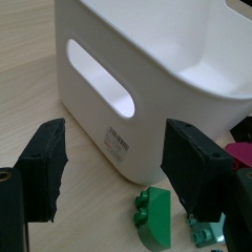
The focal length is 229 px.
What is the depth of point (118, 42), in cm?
13.8
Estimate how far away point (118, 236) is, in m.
0.20
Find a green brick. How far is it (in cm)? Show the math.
Pixel: (156, 215)
Opposite edges: (133, 219), (170, 219)
Apparent size = 170 − 133 = 37 px
Real size ≈ 3.3 cm
Distance = focal length × real size ÷ apparent size = 229 × 3.3 ÷ 37 = 20.4 cm
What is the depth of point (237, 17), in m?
0.30
